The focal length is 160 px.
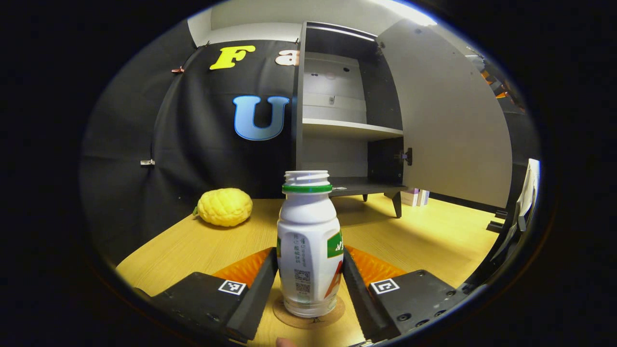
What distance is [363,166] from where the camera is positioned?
0.676 m

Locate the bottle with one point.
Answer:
[308, 246]

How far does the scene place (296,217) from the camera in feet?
0.328

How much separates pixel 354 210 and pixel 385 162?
0.246 m

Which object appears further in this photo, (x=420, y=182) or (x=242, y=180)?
(x=242, y=180)

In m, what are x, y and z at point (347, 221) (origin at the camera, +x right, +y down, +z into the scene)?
(0.132, 0.171, 0.477)

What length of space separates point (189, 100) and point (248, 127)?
18.11 inches

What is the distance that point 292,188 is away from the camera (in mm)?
104

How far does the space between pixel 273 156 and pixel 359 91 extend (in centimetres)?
59.9

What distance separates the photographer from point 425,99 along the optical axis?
29.2 centimetres

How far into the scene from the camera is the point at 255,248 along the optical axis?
315 mm

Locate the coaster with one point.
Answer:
[311,323]

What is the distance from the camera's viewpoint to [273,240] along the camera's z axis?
0.366 m

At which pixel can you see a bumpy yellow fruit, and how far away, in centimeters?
(224,207), 39.2 centimeters

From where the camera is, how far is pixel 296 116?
0.353 metres

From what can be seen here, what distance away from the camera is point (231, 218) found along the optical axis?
15.53 inches

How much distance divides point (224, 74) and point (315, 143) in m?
0.763

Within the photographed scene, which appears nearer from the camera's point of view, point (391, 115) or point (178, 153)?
point (391, 115)

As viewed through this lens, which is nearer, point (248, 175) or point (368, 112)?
point (368, 112)

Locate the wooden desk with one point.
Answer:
[434, 241]

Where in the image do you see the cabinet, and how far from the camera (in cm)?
[337, 125], 37.4 cm

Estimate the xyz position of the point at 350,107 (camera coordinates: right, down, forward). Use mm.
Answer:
(202, -369, 643)
